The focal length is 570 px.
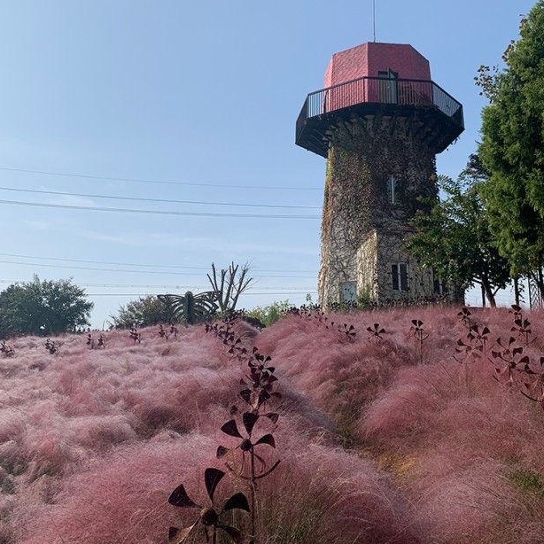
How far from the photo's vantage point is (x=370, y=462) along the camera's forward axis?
4814 millimetres

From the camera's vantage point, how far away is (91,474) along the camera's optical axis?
3711 millimetres

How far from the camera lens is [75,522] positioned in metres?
3.08

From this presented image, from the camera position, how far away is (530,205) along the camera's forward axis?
13080 millimetres

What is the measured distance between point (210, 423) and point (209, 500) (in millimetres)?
2080

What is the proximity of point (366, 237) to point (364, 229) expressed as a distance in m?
0.51

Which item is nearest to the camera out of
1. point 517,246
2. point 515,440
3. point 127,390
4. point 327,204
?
point 515,440

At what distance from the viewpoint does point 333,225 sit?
24700 millimetres

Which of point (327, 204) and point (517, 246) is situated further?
point (327, 204)

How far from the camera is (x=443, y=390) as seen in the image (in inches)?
238

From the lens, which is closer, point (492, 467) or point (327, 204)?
point (492, 467)

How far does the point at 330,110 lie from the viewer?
24393 millimetres

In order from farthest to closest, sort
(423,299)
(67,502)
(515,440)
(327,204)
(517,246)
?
(327,204) > (423,299) > (517,246) > (515,440) > (67,502)

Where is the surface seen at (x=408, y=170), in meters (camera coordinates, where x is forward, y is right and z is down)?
(24.45, 5.77, -4.30)

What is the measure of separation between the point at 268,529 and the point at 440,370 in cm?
418

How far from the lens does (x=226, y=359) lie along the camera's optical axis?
9.06 m

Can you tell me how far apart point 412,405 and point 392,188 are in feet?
62.9

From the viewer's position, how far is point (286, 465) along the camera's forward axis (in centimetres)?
357

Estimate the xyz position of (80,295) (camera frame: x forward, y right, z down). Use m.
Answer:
(43.66, -14.76, 1.81)

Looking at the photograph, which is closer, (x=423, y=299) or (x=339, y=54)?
(x=423, y=299)

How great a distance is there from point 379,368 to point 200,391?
282 cm

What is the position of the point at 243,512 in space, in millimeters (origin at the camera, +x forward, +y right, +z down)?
(3127, -160, 1334)

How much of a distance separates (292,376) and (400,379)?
2373 mm
